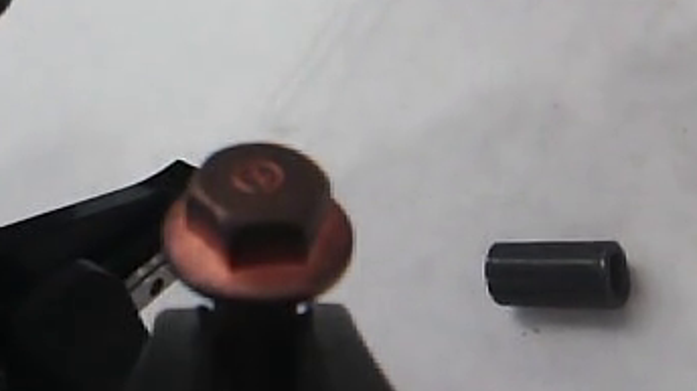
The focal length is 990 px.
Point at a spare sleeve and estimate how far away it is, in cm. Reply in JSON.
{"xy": [560, 276], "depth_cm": 26.1}
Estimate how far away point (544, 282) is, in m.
0.264
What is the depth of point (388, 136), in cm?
33.6
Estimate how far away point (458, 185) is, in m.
0.311
